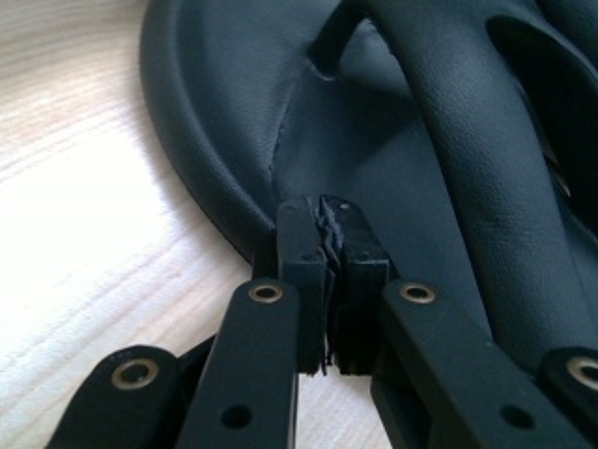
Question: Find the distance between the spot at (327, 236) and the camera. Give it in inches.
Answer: 3.6 inches

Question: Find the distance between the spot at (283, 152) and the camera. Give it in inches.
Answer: 4.9 inches

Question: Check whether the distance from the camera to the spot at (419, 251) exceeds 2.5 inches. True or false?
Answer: True

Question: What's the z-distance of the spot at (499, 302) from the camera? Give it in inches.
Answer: 3.4 inches

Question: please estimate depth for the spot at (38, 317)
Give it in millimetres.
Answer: 101 millimetres

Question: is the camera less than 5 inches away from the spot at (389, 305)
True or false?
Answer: True

